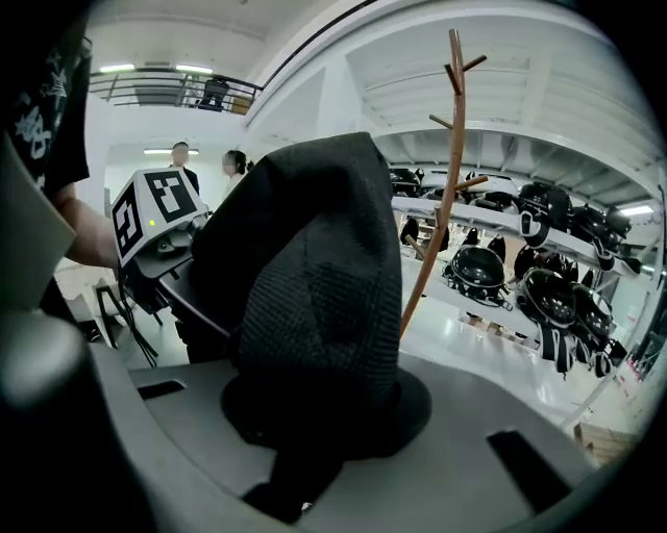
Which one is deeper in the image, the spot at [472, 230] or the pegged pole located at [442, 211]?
The spot at [472, 230] is further away.

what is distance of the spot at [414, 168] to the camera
Depth: 1211 mm.

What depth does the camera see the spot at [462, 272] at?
Somewhere near 708 mm.

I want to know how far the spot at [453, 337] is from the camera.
It's 936 mm away.

